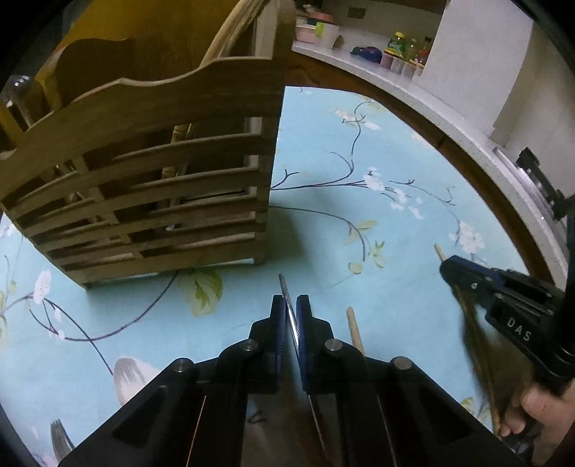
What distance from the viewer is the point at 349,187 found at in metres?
0.167

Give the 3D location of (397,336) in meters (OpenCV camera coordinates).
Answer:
(0.064, 0.054, 0.115)

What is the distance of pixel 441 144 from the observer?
34.7 centimetres

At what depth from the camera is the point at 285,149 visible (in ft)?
0.598

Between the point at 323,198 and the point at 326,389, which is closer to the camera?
the point at 326,389

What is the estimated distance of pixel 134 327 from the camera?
0.098m

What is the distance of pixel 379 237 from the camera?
152mm

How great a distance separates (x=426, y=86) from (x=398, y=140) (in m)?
0.638

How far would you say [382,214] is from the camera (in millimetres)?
160

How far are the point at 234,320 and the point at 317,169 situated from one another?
13.1cm

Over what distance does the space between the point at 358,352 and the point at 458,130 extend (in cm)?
44.4

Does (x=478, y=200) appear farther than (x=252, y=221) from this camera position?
Yes

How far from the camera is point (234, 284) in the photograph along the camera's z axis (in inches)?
4.80

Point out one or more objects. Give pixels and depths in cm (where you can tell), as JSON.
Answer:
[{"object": "thin metal chopstick", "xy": [285, 287], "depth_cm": 12.3}, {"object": "fork", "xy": [59, 442]}, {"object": "slatted wooden utensil holder", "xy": [151, 187]}, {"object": "blue floral tablecloth", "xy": [377, 230], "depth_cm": 15.4}]

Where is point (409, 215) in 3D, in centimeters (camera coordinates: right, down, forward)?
(9.8, -2.5, 16.4)

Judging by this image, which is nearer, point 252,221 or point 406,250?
point 252,221

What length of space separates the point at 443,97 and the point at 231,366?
2.900 feet

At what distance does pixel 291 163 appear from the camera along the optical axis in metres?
0.173
